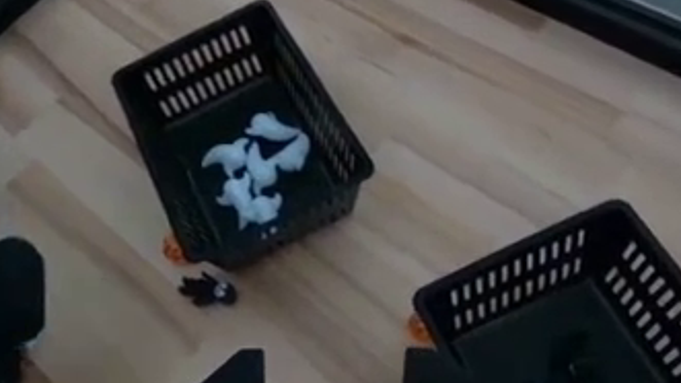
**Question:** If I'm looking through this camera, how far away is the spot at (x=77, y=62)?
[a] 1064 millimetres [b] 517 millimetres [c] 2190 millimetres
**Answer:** b

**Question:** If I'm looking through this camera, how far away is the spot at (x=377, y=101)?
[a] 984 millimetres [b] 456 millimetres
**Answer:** b

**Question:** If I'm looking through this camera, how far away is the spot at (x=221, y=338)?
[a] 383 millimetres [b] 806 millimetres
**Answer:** a

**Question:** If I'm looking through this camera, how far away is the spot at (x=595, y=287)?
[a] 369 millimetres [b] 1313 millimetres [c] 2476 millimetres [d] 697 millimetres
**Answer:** a

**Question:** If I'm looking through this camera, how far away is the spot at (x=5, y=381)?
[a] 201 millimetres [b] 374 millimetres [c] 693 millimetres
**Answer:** b

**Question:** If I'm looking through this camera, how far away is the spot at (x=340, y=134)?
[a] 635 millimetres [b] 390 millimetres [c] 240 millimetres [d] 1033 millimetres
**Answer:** b

